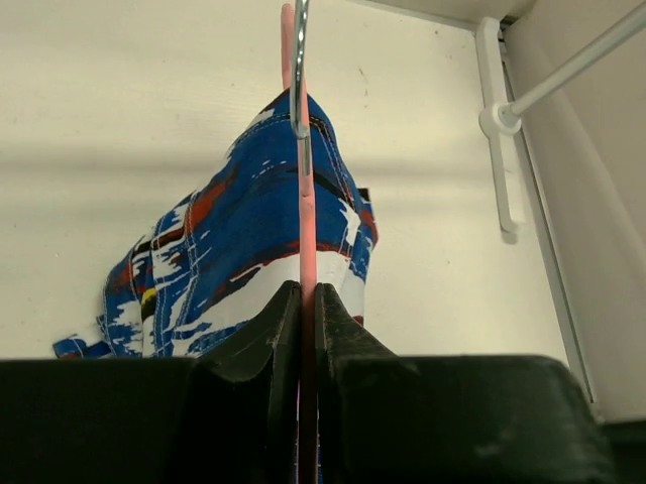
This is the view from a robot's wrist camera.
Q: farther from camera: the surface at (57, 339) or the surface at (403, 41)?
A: The surface at (403, 41).
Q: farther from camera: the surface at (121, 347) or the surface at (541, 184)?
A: The surface at (541, 184).
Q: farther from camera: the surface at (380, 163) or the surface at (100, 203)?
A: The surface at (380, 163).
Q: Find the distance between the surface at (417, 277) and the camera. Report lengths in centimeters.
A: 49.1cm.
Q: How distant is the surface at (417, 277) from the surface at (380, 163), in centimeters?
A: 15.4cm.
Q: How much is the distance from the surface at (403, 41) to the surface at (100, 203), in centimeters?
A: 47.7cm.
